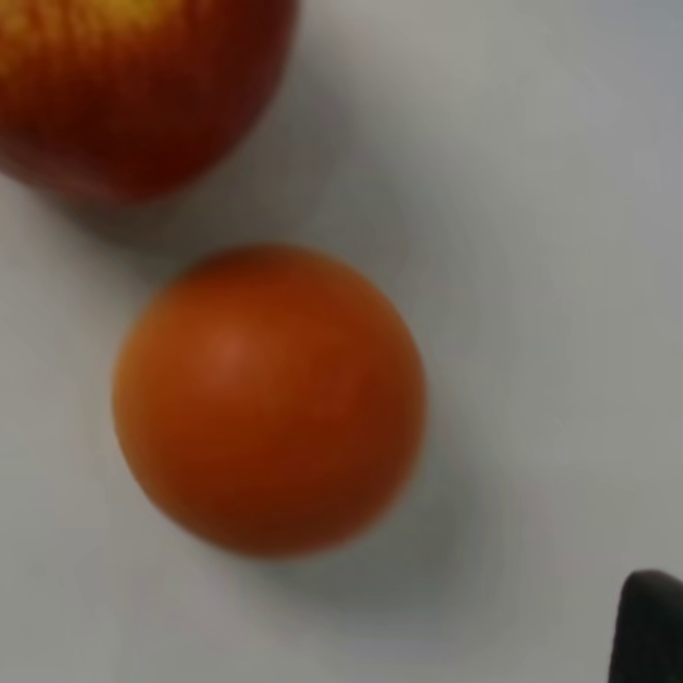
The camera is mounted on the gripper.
- Which way and how far, on each of its three axes, should the hand travel to reach the red apple?
- Left by 28 millimetres, then up by 55 millimetres, then forward by 64 millimetres.
